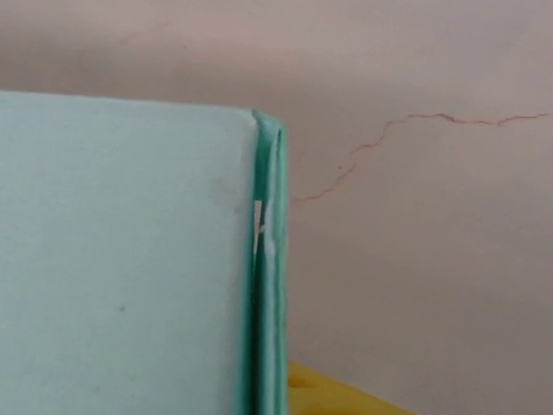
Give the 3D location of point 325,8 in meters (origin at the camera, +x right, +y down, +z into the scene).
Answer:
(0.024, -0.099, 0.233)

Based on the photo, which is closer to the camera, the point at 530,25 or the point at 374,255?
the point at 374,255

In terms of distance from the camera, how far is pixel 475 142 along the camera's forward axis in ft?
0.688

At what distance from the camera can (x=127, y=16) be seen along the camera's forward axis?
0.228 metres

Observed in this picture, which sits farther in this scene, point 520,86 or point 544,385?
point 520,86

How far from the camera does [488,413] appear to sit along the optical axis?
0.563ft

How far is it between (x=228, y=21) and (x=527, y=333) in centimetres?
19.1

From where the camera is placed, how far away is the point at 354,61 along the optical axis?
22.3 centimetres

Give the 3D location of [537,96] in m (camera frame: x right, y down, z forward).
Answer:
(0.119, -0.051, 0.219)

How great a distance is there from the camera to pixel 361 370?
17.5 cm

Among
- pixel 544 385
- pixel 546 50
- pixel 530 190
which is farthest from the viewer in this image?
pixel 546 50

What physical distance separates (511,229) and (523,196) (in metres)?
0.016

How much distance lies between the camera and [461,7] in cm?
23.5

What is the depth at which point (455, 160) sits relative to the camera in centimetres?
20.6

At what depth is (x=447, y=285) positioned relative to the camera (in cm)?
18.7

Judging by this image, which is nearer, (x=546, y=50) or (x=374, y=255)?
(x=374, y=255)

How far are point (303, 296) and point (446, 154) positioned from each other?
9.0 centimetres

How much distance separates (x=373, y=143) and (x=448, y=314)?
7.8 cm

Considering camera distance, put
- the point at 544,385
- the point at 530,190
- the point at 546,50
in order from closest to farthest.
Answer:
the point at 544,385 → the point at 530,190 → the point at 546,50

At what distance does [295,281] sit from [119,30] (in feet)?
0.498

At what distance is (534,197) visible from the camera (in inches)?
7.94

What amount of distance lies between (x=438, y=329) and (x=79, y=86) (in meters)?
0.192

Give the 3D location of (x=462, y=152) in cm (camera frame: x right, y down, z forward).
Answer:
(8.1, -2.4, 20.8)
